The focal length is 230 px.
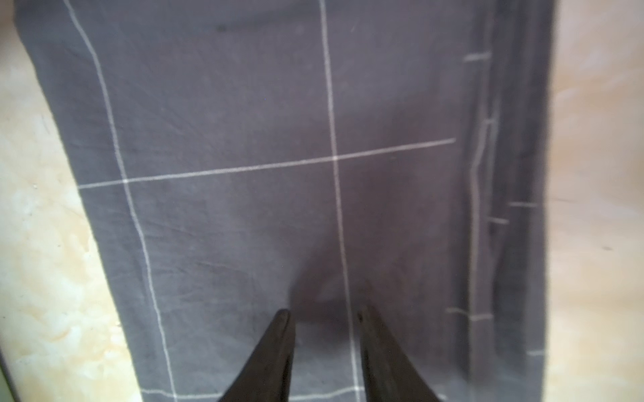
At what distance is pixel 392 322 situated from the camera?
0.100 m

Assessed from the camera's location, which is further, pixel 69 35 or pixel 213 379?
pixel 213 379

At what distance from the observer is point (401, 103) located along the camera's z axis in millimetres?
86

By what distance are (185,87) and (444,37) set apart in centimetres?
9.9

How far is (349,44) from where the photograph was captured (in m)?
0.083

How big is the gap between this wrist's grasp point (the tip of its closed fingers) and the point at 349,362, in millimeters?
29

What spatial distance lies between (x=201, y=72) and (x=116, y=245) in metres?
0.084

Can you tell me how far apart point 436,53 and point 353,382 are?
0.139 m

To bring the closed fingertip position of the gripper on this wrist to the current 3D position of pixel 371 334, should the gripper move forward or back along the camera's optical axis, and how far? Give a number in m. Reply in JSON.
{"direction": "back", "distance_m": 0.018}

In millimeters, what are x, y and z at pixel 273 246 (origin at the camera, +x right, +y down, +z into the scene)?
(-21, 19, 99)

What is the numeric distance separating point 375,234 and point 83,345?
17.6 cm

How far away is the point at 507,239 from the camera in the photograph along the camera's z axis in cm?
9.4

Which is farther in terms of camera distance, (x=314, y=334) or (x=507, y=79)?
(x=314, y=334)

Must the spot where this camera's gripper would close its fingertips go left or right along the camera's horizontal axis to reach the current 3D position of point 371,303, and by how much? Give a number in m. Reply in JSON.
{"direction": "right", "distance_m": 0.022}

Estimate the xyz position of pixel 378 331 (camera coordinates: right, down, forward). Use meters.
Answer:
(0.020, 0.043, 0.078)

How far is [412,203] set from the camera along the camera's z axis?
9.3 centimetres

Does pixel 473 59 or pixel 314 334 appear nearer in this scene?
pixel 473 59

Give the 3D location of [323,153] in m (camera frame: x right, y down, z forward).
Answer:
(0.001, -0.017, 0.091)

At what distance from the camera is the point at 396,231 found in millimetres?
95

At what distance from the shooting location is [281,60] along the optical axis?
0.085 metres

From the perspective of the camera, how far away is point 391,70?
84 mm

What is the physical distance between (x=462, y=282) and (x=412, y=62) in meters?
0.085

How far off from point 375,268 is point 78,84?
141mm

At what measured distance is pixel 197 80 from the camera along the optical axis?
8.8cm

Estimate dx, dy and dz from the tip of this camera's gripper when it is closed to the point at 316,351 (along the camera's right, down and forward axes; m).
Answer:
(-0.003, 0.018, 0.014)
